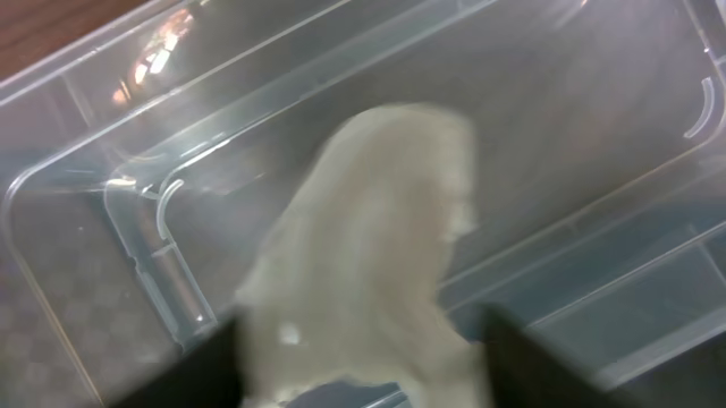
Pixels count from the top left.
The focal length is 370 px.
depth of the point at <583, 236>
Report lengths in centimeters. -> 19.0
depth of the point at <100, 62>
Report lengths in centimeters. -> 18.6
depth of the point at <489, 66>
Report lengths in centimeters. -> 18.6
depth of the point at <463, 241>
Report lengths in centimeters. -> 18.8
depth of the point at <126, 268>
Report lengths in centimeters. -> 18.7
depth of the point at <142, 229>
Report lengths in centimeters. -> 18.5
